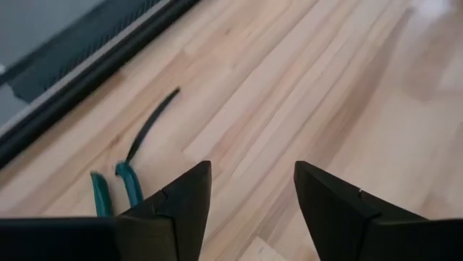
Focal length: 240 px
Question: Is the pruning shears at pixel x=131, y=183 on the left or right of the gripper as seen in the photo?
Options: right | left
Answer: left

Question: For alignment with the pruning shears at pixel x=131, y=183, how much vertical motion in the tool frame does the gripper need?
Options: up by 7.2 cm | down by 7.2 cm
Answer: down by 7.2 cm

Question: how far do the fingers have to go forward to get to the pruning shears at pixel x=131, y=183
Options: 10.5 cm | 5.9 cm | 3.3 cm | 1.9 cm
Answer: 10.5 cm

